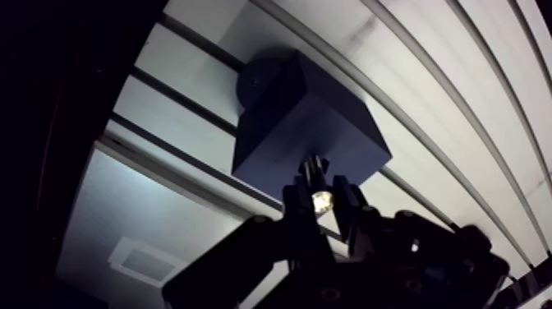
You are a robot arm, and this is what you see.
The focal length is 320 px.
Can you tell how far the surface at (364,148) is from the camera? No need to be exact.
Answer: 186 mm
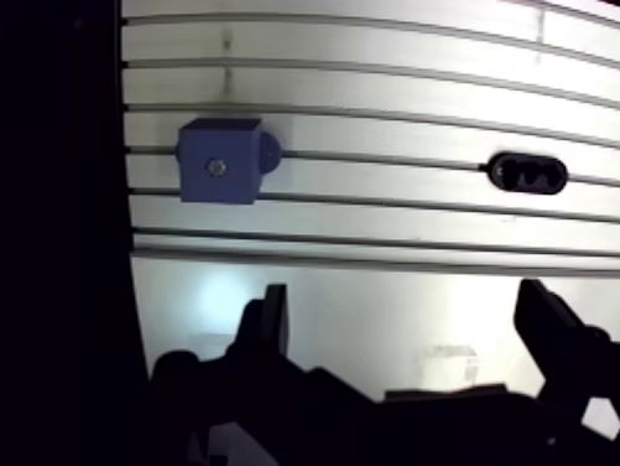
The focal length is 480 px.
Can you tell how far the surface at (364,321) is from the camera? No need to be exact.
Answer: 588 mm
